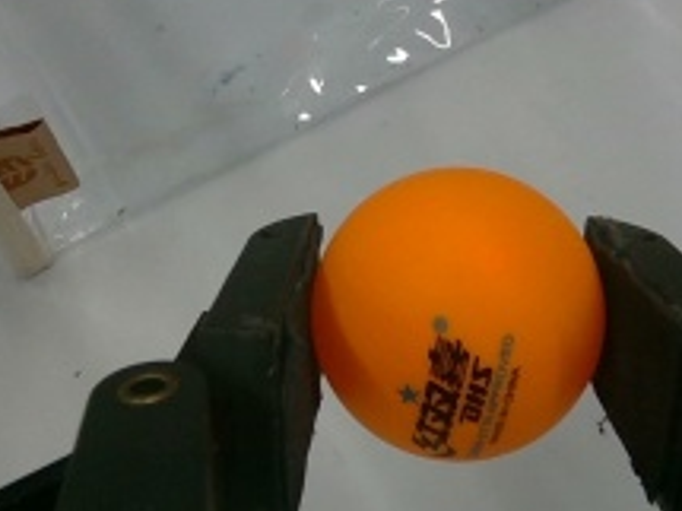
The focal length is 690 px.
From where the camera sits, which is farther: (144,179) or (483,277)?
(144,179)

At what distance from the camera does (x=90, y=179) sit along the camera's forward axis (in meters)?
0.236

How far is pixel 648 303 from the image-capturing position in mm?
73

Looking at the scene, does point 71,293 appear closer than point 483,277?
No

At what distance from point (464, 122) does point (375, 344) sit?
18.0 cm

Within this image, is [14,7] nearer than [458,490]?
No

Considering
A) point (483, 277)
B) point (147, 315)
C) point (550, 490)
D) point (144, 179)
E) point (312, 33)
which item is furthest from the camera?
point (312, 33)

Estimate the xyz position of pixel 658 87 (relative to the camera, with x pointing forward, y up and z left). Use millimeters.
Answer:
(239, 61, -115)

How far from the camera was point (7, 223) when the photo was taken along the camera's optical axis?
0.648 feet

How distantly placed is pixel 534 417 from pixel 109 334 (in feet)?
0.547

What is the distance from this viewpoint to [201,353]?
72 millimetres

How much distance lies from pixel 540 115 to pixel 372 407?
188 millimetres

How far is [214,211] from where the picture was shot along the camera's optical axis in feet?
0.749

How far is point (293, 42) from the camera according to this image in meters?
0.256

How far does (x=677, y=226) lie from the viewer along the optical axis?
215mm

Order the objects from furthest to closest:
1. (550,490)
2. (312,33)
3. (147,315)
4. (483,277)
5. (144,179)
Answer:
(312,33) → (144,179) → (147,315) → (550,490) → (483,277)

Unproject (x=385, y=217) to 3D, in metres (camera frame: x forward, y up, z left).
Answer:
(0.075, 0.004, -0.005)

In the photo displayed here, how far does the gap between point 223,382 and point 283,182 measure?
0.537 ft

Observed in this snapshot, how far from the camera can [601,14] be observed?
255 millimetres

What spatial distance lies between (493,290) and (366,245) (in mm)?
15

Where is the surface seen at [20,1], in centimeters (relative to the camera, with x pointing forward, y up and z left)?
(27.3, 9.8, 12.3)

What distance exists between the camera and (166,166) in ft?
0.776

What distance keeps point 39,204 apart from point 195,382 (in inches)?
7.28
